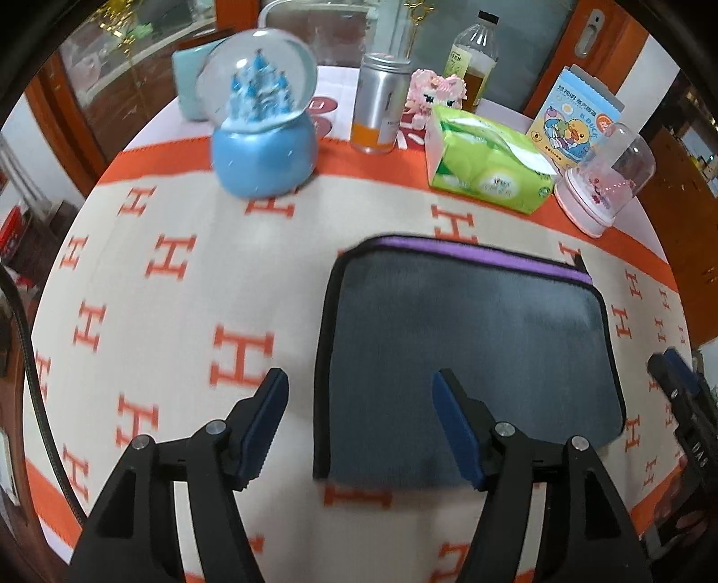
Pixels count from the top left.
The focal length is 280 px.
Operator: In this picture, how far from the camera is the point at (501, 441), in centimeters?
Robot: That's 6.8 centimeters.
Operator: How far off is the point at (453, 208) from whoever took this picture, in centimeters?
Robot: 25.8 centimeters.
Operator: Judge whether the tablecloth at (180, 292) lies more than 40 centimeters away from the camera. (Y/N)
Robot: N.
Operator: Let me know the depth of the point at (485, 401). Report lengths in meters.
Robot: About 0.176 meters from the camera.
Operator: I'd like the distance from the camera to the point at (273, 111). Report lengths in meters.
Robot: I'd say 0.176 meters.
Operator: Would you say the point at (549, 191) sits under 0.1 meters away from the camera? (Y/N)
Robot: N.
